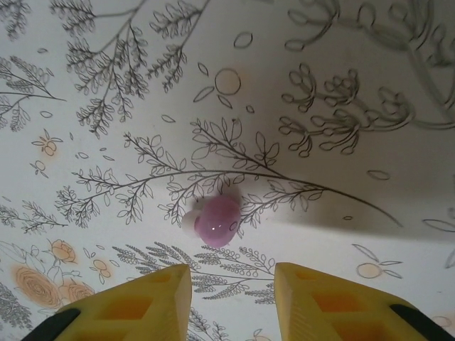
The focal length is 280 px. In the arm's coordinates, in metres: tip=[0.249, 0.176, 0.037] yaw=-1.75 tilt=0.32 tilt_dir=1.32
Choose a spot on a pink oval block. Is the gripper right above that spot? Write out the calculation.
Pink oval block: pixel (217, 223)
Spot straight below the gripper: (252, 230)
Offset right in the picture ~ -0.011 m
Offset up in the picture ~ 0.009 m
Picture right, in the arm's axes = (cos(yaw), sin(yaw)) = (cos(-1.75), sin(-1.75)) = (-0.178, -0.984)
Picture up, in the arm's axes = (-sin(yaw), cos(yaw)) = (0.984, -0.178)
Move = offset right * picture right + offset up * picture up = -0.011 * (-0.178, -0.984) + 0.009 * (0.984, -0.178) = (0.011, 0.009) m
New position = tip + move = (0.249, 0.176) + (0.011, 0.009) = (0.260, 0.185) m
Length of the move = sqrt(0.011**2 + 0.009**2) = 0.014 m
Lined up (within 0.02 m)? 0.014 < 0.02, so yes
